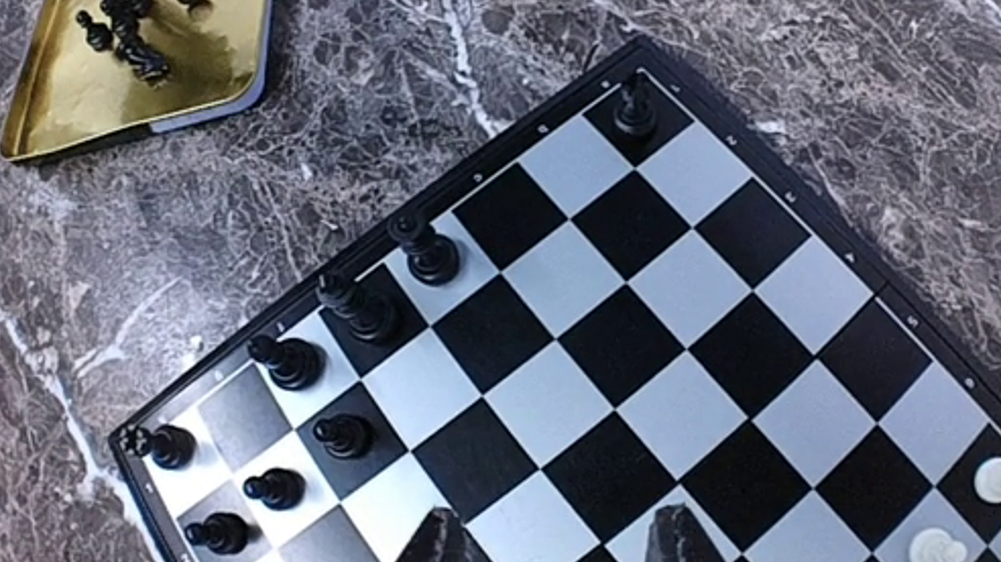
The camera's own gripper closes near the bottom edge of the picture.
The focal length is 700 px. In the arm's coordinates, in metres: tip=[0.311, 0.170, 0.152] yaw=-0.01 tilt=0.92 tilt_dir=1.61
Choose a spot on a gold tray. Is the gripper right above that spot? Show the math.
Gold tray: at (78, 100)
Going straight down, the gripper lands at: (587, 524)
Gap right in the image ≈ -0.277 m
Gap up in the image ≈ 0.193 m
Image right, in the arm's axes = (cos(yaw), sin(yaw)) = (cos(-0.01), sin(-0.01)) = (1.000, -0.010)
Image up, in the arm's axes = (-sin(yaw), cos(yaw)) = (0.010, 1.000)
Move = gap right × image right + gap up × image up = -0.277 × (1.000, -0.010) + 0.193 × (0.010, 1.000) = (-0.275, 0.196) m
Target = tip + move = (0.311, 0.170) + (-0.275, 0.196) = (0.036, 0.366) m
Length of the move = √((-0.275)² + 0.196²) = 0.338 m
Lined up (within 0.02 m)? 0.338 ≥ 0.02, so no
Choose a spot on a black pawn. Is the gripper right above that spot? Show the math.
Black pawn: at (432, 253)
Going straight down, the gripper lands at: (587, 524)
Gap right in the image ≈ -0.053 m
Gap up in the image ≈ 0.091 m
Image right, in the arm's axes = (cos(yaw), sin(yaw)) = (cos(-0.01), sin(-0.01)) = (1.000, -0.010)
Image up, in the arm's axes = (-sin(yaw), cos(yaw)) = (0.010, 1.000)
Move = gap right × image right + gap up × image up = -0.053 × (1.000, -0.010) + 0.091 × (0.010, 1.000) = (-0.052, 0.092) m
Target = tip + move = (0.311, 0.170) + (-0.052, 0.092) = (0.259, 0.262) m
Length of the move = √((-0.052)² + 0.092²) = 0.106 m
Lined up (within 0.02 m)? 0.106 ≥ 0.02, so no
